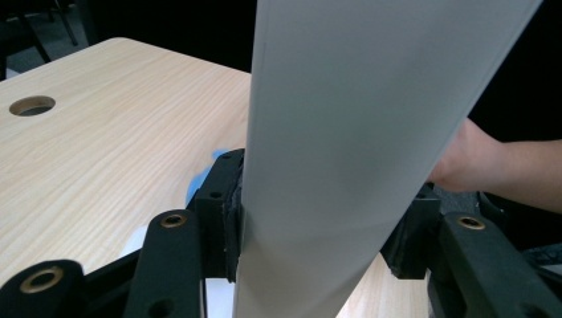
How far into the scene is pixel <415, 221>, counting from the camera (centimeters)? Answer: Approximately 8 cm
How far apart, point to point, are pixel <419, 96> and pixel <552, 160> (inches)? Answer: Approximately 13 in
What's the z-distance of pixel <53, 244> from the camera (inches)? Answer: Approximately 10 in
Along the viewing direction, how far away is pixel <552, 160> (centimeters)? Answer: Approximately 28 cm
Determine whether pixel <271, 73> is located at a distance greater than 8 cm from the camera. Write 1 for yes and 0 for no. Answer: 0
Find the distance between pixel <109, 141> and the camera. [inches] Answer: Approximately 14 in
